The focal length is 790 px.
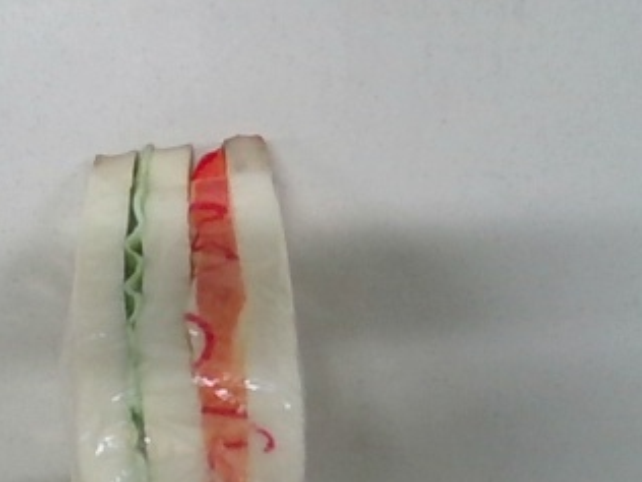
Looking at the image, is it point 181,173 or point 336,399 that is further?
point 336,399

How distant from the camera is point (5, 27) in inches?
8.01

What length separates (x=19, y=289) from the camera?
21.1 centimetres

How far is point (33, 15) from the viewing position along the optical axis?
8.04 inches

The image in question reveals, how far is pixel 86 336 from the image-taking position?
0.568 ft

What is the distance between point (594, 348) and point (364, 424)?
0.07m

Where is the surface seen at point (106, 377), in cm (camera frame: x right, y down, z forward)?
(-4.7, 3.0, 16.7)

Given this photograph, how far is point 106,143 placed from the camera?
21.1cm

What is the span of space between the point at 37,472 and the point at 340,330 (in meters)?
0.10

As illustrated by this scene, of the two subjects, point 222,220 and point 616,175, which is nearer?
point 222,220

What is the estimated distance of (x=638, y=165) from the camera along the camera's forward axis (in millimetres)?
238

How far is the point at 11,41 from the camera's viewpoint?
20.4cm

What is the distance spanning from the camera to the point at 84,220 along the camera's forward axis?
0.643ft

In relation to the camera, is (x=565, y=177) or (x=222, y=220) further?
(x=565, y=177)

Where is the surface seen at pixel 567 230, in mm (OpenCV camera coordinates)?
(70, -2, 236)

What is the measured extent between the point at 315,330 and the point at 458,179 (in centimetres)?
5.8

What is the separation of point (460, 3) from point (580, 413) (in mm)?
124

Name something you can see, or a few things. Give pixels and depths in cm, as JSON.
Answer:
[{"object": "sandwich", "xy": [183, 466], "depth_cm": 15.2}]
